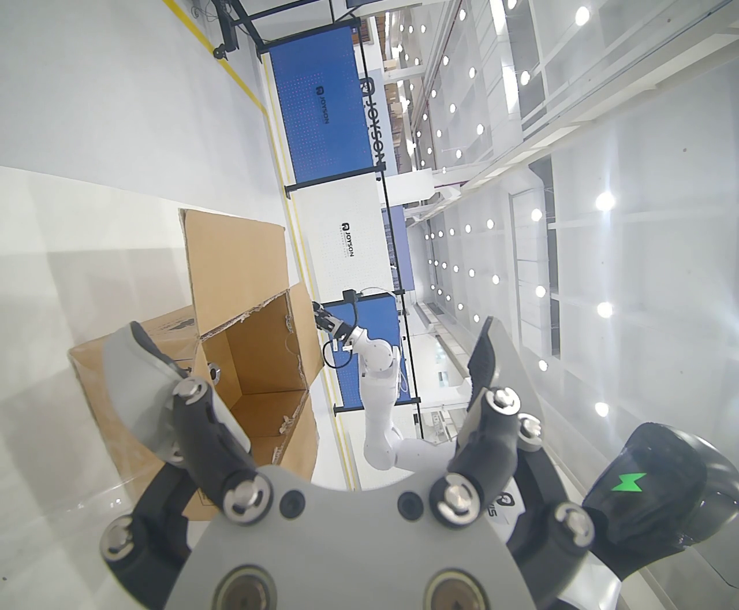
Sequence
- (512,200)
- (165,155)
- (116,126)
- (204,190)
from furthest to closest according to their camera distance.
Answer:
(512,200) → (204,190) → (165,155) → (116,126)

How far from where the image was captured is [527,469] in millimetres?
75

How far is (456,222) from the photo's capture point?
7385mm

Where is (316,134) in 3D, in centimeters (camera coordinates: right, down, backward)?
(-34.9, -169.4, -262.8)

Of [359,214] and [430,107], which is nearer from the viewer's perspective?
[359,214]

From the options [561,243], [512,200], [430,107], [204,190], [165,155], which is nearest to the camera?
[165,155]

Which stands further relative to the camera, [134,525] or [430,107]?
[430,107]

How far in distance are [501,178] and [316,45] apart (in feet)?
14.611

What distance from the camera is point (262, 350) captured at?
54.8cm

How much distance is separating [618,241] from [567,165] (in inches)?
59.50

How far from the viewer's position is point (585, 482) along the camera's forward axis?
14.353 feet

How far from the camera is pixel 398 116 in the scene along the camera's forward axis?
7.028 meters

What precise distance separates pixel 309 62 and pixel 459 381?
21.052 ft

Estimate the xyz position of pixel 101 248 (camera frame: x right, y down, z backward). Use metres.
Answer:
(-0.303, -0.075, -0.319)

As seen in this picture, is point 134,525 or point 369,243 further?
point 369,243

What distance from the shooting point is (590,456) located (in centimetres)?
437.8

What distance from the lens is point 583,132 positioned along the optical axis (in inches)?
142.67

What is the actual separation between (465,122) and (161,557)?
25.786 ft

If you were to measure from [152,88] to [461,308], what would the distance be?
25.335ft

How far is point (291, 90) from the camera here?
245.2 cm

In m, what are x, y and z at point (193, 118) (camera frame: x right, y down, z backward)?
(-0.877, -1.058, -1.459)

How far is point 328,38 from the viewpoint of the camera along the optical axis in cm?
234.0

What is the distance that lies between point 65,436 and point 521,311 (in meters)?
6.702
